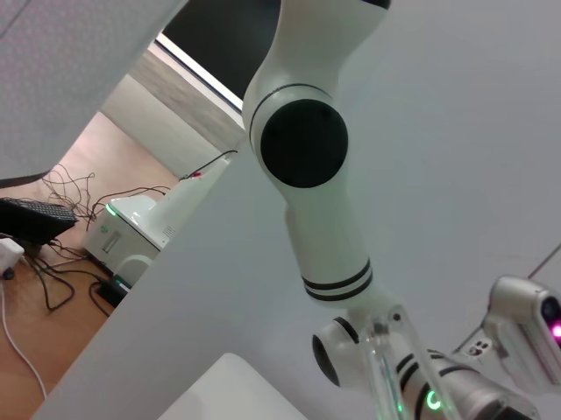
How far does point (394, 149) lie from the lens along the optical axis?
615mm

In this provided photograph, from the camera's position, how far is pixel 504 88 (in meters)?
0.579

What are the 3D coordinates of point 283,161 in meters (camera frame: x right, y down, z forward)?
(-0.002, -0.035, 0.360)

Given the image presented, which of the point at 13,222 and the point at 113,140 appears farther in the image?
the point at 113,140

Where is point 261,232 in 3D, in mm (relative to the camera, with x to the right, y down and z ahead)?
(-31, 25, 672)

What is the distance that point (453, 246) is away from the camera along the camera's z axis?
61.9 centimetres

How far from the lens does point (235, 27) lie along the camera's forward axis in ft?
10.041

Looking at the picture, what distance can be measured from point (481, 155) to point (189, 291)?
15.90 inches

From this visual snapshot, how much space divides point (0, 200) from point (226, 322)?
1.122 metres

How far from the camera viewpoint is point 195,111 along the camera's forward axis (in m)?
3.060

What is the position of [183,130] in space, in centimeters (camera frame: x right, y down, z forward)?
(-55.8, -44.6, 288.9)

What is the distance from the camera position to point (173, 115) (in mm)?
2994

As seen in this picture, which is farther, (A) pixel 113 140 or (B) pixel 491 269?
(A) pixel 113 140

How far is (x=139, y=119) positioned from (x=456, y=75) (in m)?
2.471

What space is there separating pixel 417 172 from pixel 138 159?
2.232 metres

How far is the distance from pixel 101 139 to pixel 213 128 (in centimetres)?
70.7

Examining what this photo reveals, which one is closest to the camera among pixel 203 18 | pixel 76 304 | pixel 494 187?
pixel 494 187

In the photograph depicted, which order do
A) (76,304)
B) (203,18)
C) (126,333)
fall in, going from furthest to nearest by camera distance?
(203,18), (76,304), (126,333)

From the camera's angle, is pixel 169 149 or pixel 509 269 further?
pixel 169 149

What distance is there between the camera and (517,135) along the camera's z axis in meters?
0.584

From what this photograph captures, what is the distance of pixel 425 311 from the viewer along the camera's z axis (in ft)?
2.095

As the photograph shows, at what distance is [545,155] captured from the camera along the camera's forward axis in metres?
0.581

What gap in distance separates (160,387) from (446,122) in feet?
1.692
